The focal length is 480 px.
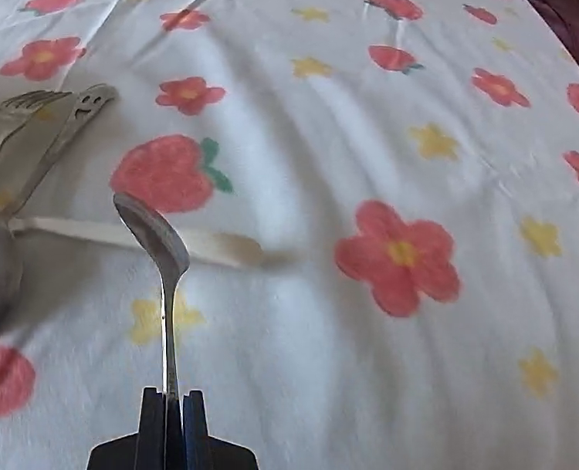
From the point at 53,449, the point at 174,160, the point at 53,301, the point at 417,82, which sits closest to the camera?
the point at 53,449

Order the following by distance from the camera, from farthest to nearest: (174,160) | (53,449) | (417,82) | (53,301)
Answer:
(417,82)
(174,160)
(53,301)
(53,449)

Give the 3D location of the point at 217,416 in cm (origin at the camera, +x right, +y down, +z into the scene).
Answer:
(-2.2, 5.8, 14.3)

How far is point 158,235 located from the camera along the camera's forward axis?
151 mm

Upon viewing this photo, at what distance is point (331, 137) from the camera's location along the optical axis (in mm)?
235

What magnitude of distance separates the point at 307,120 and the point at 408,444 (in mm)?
162

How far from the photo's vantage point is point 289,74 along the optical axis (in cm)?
26.8

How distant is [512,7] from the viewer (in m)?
0.431

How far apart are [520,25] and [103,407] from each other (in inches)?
18.62

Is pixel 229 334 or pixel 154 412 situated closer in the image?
pixel 154 412

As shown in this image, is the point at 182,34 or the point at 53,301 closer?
the point at 53,301

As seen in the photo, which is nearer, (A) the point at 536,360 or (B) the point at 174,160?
(A) the point at 536,360

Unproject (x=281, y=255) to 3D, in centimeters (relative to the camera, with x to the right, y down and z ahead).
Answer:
(-0.3, 0.8, 18.6)

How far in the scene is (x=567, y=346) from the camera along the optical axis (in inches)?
7.09

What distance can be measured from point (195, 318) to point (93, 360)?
1.53 inches

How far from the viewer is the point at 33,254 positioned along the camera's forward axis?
171 mm

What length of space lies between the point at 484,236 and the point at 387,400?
96mm

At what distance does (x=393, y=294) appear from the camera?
18.2cm

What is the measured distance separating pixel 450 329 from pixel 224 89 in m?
0.168

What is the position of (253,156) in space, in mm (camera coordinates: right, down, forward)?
(-16, -36, 219)

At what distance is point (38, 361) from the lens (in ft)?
0.471

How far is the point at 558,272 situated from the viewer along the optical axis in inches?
8.06

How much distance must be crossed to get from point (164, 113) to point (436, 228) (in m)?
0.143
